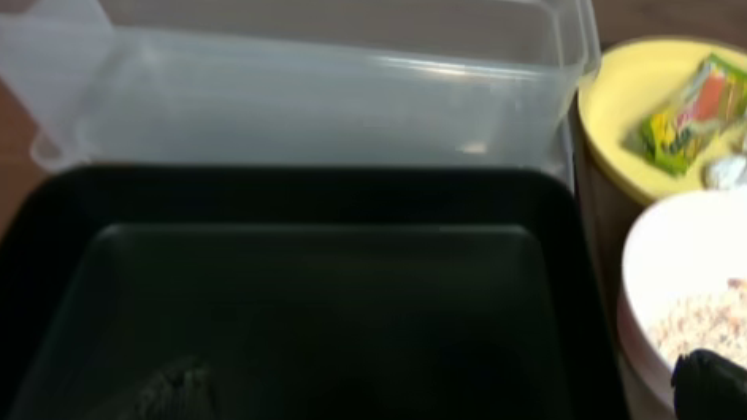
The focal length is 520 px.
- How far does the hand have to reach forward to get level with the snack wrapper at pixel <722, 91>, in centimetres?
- 30 centimetres forward.
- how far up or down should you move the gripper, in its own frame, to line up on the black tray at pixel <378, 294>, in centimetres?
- Shift 9 centimetres down.
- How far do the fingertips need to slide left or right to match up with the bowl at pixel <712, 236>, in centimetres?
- About 14 centimetres to the right, I think.
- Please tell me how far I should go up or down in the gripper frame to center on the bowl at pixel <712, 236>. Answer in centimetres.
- Move 7 centimetres down.
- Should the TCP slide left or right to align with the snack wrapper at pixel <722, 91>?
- right
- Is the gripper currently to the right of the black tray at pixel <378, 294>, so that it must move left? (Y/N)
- Y
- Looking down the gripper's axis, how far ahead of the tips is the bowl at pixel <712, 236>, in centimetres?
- The bowl at pixel <712, 236>: 17 centimetres.
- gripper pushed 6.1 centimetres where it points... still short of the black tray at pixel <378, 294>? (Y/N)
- Y
